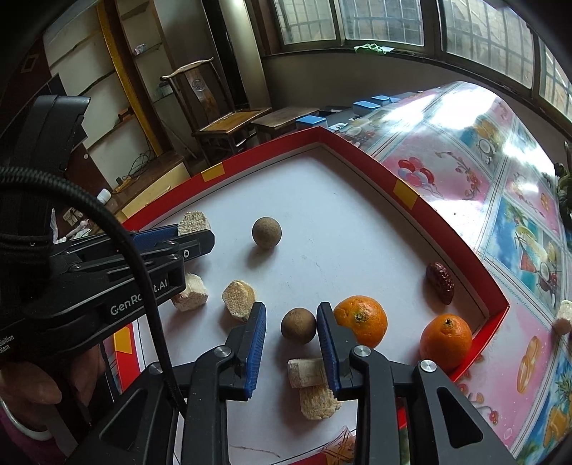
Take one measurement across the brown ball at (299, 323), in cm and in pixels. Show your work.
Physical size ≈ 1.9 cm
Opposite edges: (293, 341), (305, 308)
Apparent size = sqrt((305 - 293)^2 + (341 - 308)^2) = 35 px
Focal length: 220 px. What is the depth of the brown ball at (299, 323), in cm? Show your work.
Depth = focal length * physical size / apparent size = 220 * 1.9 / 35 = 11.9 cm
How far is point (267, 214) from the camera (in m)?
0.194
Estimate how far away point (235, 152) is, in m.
1.202
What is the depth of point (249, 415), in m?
0.110
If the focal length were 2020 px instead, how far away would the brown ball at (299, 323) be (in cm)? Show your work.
Depth = focal length * physical size / apparent size = 2020 * 1.9 / 35 = 109.7 cm
